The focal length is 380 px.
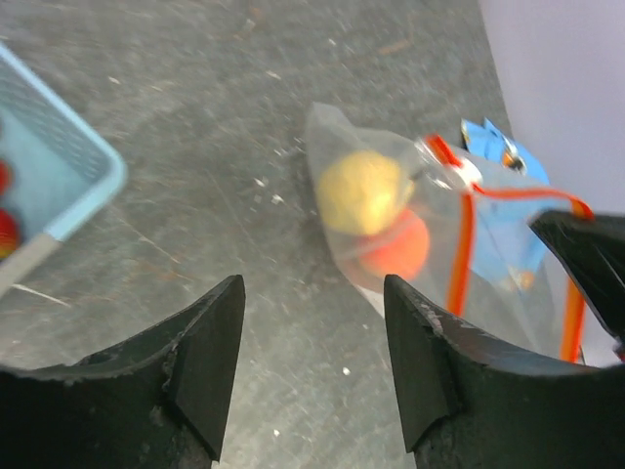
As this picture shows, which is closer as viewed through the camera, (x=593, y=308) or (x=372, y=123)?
(x=593, y=308)

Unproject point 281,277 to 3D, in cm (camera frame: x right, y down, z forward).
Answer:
(-3.8, 4.6, 39.5)

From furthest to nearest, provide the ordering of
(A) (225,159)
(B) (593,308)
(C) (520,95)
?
(C) (520,95)
(A) (225,159)
(B) (593,308)

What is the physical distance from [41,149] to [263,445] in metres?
0.32

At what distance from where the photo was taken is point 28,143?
0.29m

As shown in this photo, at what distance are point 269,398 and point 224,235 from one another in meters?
0.16

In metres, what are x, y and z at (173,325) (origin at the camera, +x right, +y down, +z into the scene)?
(-0.037, 0.023, 0.095)

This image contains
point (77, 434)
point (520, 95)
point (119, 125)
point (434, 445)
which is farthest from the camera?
point (520, 95)

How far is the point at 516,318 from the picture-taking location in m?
0.60

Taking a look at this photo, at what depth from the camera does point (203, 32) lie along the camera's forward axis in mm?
388

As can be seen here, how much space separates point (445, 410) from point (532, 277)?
63.8cm

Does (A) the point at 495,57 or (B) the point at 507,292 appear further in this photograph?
(A) the point at 495,57

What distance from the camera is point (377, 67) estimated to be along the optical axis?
0.52 meters

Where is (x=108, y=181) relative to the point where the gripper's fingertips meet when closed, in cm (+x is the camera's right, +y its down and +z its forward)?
(-13.4, -5.3, 9.6)

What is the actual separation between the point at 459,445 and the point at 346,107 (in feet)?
1.48

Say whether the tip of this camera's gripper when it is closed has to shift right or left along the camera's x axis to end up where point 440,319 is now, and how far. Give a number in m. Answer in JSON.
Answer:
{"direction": "right", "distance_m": 0.034}

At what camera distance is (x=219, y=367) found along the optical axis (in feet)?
0.36

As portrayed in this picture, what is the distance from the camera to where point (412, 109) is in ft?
1.78

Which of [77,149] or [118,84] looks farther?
[118,84]

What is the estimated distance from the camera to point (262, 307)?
379 millimetres

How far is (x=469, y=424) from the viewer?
6.6 cm

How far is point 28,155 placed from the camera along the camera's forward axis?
291 mm

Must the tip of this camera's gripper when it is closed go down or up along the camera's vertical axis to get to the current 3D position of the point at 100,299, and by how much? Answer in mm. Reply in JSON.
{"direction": "down", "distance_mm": 34}

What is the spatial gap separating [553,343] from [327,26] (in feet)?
2.04

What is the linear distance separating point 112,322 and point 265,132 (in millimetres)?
235

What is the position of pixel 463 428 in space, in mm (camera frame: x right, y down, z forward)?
(26, 35, 69)

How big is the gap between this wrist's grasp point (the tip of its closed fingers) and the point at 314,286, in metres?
0.27
